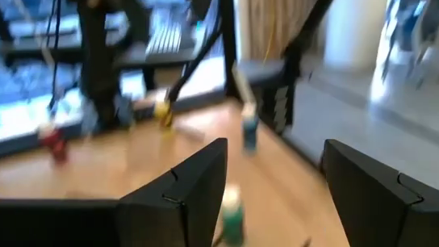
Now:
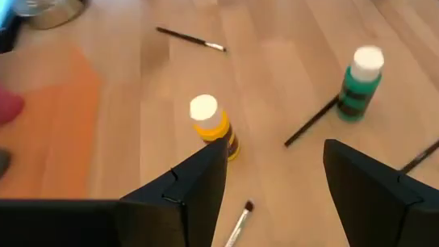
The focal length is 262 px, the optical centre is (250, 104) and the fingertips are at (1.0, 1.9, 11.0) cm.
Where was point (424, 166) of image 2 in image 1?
out of view
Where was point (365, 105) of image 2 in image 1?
[239, 231]
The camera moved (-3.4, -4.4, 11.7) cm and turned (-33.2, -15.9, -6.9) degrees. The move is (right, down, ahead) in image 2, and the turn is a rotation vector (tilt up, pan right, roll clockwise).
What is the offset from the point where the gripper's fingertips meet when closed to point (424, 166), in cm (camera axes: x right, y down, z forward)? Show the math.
Match in image 1: out of view, so can't triangulate
Depth ≈ 27.3 cm
Right of the camera ≈ 18.3 cm
Down from the camera ≈ 6.6 cm
From the fingertips = (right, down, depth) - fingertips = (18.3, 6.6, 27.3) - (1.0, 1.9, 11.0) = (17.3, 4.7, 16.3) cm
Is that point where the fingertips would close? no
